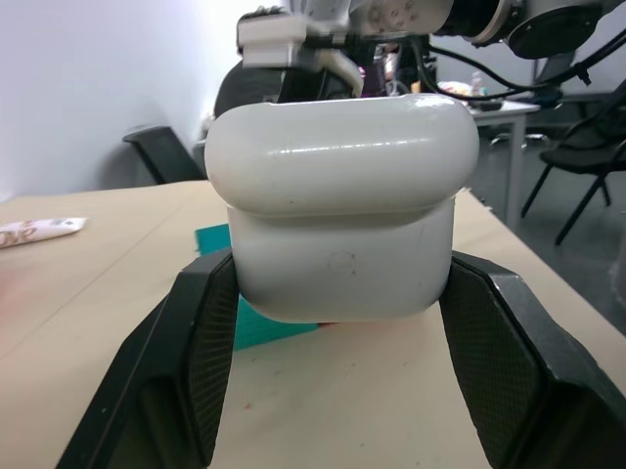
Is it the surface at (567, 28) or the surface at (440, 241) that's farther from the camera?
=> The surface at (567, 28)
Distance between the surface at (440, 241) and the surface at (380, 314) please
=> 2 cm
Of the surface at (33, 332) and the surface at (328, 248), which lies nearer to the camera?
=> The surface at (328, 248)
